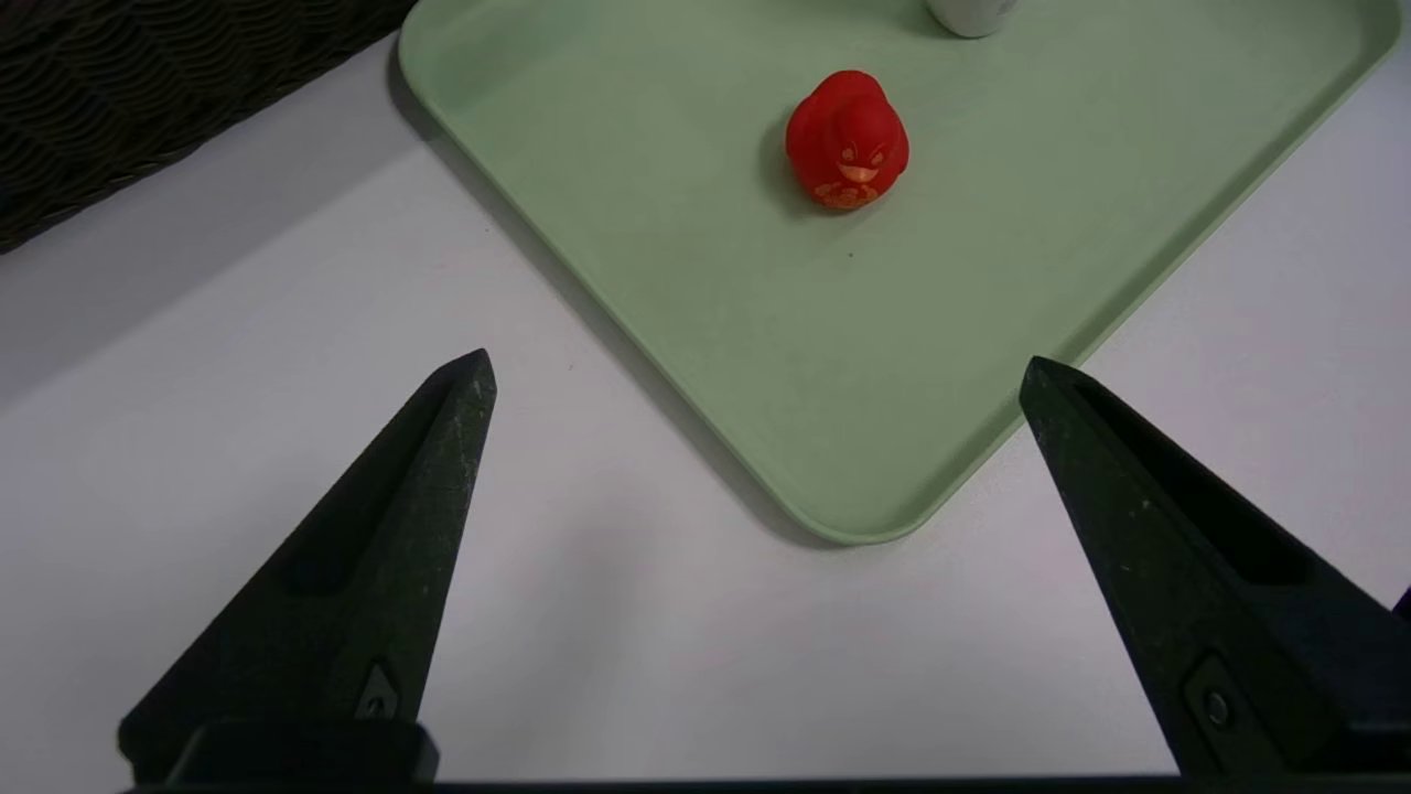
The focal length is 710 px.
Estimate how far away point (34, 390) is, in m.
0.232
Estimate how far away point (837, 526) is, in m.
0.242
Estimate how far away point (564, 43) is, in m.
0.287
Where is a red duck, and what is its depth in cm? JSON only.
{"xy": [846, 141], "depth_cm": 24.5}
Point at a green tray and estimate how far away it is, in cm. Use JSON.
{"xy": [993, 286], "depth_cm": 27.4}
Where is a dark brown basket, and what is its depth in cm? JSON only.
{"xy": [98, 98], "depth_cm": 21.0}
